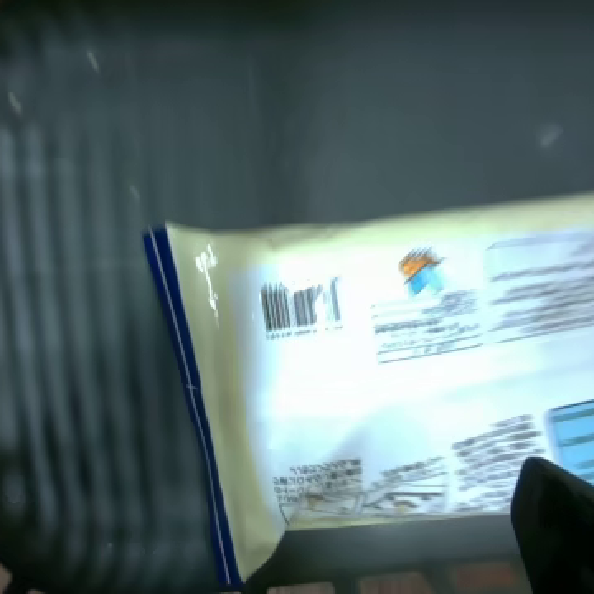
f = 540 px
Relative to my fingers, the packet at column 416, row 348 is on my right.
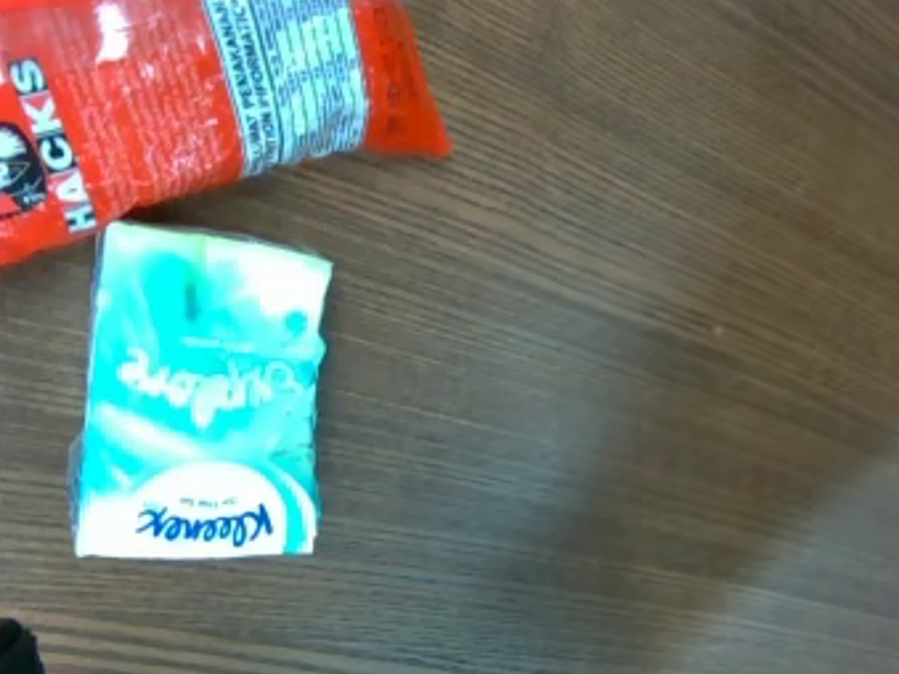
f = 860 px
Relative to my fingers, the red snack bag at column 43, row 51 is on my left.
